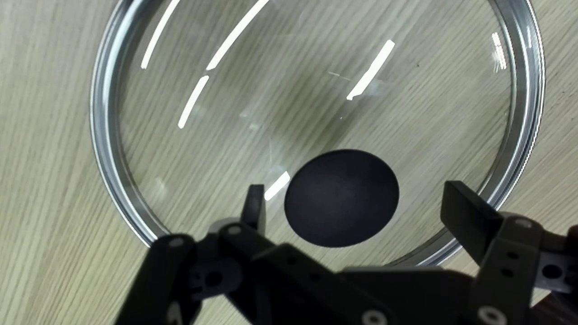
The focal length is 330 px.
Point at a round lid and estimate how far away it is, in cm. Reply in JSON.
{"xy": [258, 84], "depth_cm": 20.4}
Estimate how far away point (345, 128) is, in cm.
22.3
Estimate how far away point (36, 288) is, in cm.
26.9
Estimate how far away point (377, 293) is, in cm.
8.8
